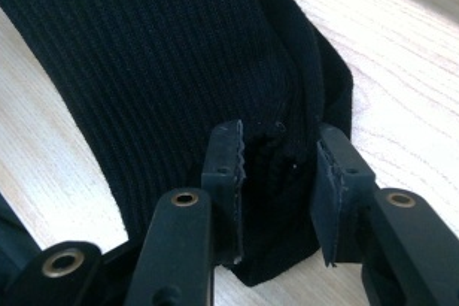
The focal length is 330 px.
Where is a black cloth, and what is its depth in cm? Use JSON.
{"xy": [178, 48], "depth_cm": 9.2}
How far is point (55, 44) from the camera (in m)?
0.084
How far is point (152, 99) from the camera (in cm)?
9.3
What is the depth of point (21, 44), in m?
0.172
